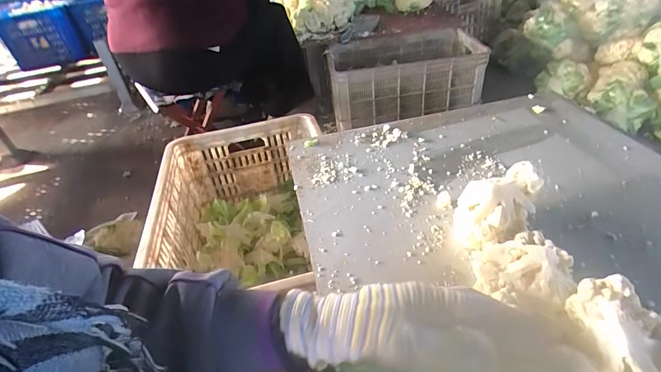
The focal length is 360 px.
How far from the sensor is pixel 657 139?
3.915 ft

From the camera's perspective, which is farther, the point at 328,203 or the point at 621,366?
the point at 328,203

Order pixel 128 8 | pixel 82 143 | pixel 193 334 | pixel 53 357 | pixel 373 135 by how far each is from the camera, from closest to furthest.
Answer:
pixel 53 357 < pixel 193 334 < pixel 373 135 < pixel 128 8 < pixel 82 143

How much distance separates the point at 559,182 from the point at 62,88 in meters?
2.164

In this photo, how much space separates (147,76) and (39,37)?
47.79 inches

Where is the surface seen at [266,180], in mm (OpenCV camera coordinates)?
(-175, -16, 994)

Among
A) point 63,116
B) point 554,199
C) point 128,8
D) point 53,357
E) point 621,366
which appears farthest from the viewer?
point 63,116

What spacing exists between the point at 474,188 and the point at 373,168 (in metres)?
0.203

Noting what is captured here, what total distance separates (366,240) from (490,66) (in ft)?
5.563

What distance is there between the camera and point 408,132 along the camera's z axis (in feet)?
2.416

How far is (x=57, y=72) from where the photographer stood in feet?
6.071

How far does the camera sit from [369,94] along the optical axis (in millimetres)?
1296

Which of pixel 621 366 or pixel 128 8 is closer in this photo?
pixel 621 366

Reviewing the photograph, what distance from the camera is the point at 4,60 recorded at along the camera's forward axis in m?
2.131

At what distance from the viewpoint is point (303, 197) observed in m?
0.603

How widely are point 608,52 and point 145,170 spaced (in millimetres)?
1808

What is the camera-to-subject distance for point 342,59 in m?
1.538

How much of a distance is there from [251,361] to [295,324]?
45 mm

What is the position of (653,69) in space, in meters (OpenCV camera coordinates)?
(1.143, -0.411, 1.286)

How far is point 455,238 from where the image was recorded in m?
0.482

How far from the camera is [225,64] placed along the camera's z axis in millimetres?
1004

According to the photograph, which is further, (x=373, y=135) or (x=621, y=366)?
(x=373, y=135)

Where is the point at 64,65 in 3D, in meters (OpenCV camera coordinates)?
(-1.346, -0.612, 1.843)
